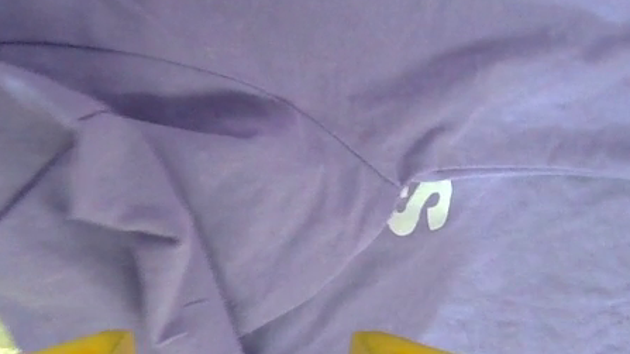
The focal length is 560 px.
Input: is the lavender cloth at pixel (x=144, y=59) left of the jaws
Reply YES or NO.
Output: YES
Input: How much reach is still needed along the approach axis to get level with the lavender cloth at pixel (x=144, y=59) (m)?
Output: Estimated 0.112 m.
